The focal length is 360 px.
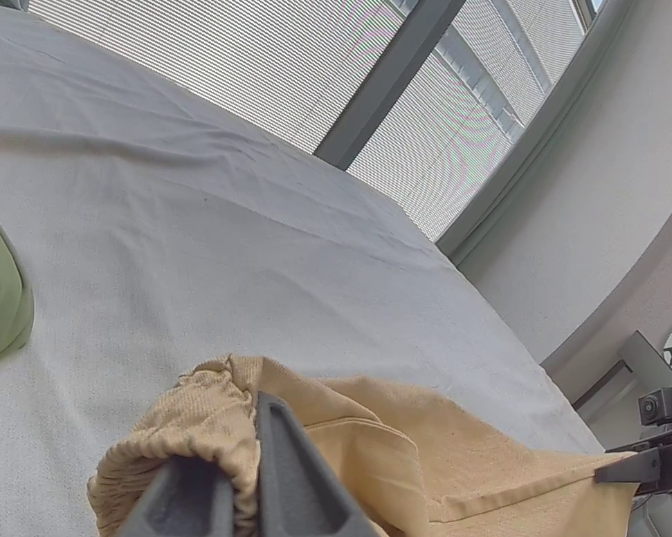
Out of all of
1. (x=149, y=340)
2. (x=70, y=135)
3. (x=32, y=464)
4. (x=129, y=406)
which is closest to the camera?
(x=32, y=464)

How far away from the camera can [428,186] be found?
1.861 meters

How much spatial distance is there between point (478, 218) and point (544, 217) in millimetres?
375

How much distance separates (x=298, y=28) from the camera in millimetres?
1093

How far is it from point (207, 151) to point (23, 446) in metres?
0.577

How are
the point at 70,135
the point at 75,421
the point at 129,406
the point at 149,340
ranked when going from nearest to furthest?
the point at 75,421 < the point at 129,406 < the point at 149,340 < the point at 70,135

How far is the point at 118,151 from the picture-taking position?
0.381 metres

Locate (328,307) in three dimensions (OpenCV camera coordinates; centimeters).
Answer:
(-0.9, 5.0, 46.7)

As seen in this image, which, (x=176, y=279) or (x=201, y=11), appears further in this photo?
(x=201, y=11)

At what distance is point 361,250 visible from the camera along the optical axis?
754mm

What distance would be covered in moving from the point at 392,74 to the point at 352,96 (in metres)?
0.190

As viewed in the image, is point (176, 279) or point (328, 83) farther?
point (328, 83)

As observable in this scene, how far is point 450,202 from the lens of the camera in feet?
6.664

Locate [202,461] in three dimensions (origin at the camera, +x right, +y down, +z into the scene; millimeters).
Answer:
(-24, 38, 63)

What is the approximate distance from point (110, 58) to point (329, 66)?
0.834m

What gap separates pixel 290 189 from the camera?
769mm

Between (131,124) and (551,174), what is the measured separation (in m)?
2.145

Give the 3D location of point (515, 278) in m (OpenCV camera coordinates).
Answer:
(1.004, 0.076, 1.994)

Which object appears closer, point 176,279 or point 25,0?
point 176,279

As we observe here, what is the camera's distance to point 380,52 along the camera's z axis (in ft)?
4.380

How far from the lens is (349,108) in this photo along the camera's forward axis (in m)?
1.439

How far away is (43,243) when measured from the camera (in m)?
0.220

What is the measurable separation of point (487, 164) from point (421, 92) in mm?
749
